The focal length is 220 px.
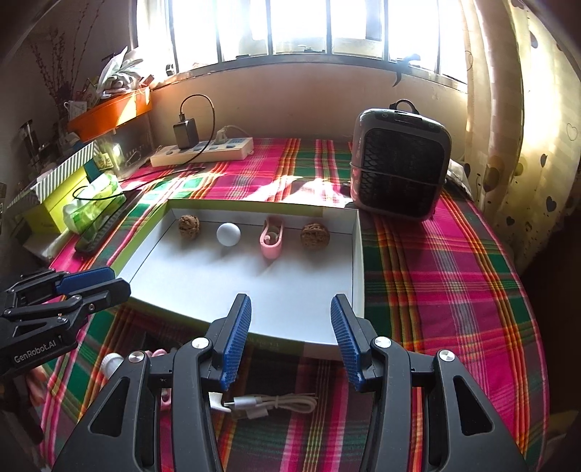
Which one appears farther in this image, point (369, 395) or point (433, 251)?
point (433, 251)

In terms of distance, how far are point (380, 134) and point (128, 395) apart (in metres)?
0.272

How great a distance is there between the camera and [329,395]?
13.2 centimetres

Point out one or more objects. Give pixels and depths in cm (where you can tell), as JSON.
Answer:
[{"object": "clip", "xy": [271, 241], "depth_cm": 22.9}, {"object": "power strip", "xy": [203, 151], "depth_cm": 41.9}, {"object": "shallow box", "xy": [357, 261]}, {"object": "coiled cable", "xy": [270, 402]}, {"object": "heater", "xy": [399, 167], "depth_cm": 21.5}, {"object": "egg-shaped ball", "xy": [228, 234], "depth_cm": 23.0}]

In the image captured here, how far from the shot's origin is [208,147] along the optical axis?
0.426 metres

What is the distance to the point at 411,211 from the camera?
24.0 centimetres

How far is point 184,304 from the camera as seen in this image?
19.1 centimetres

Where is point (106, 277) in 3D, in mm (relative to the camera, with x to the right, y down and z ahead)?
(-159, 30, 145)

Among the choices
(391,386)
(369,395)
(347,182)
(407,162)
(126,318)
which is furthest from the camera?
(347,182)

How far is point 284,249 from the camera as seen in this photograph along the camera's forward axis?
236 millimetres

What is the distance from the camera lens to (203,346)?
0.074 m

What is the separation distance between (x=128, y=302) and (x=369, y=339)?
20.5 cm

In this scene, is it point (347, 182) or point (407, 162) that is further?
point (347, 182)

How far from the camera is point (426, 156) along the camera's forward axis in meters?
0.194

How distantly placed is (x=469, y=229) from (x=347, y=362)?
1.005ft

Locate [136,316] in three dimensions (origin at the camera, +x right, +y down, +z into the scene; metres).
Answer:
(-0.154, 0.073, 0.179)

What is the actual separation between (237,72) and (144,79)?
0.267 meters

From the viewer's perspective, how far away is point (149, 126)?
0.510 meters
